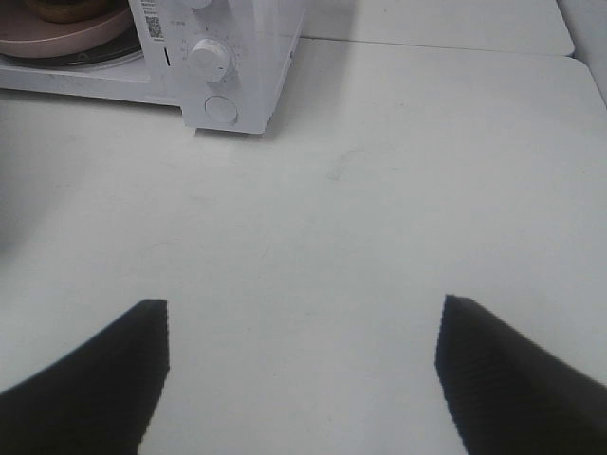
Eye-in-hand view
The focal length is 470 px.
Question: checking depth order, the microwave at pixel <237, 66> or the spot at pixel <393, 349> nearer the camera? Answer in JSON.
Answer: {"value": "spot at pixel <393, 349>"}

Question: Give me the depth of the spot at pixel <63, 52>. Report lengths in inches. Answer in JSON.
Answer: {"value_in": 21.7}

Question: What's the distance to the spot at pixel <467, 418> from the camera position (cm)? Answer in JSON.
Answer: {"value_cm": 10.5}

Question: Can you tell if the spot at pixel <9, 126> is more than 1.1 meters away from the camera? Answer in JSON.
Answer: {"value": false}

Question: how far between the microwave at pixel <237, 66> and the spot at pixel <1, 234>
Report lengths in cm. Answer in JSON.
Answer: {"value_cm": 27.8}

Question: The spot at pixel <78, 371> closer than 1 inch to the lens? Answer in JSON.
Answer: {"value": false}

